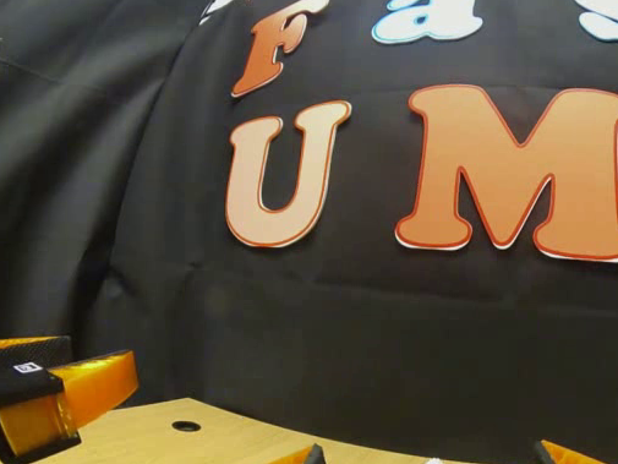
How much farther off is the spot at (191, 366) than the spot at (338, 184) (inches)? Round it.

6 inches

How much farther off is the spot at (294, 80) than the spot at (482, 61) (inches)? Round it.

10 inches

How much farther off is the spot at (122, 186) than the spot at (541, 124) (inches)? Round it.

20 inches

Where along the depth axis is the spot at (509, 76), counting from the camera (inches)? Round it.

22 inches

How much is the distance from the spot at (541, 124) to the spot at (482, 61) (inches)? Round it.

7 inches

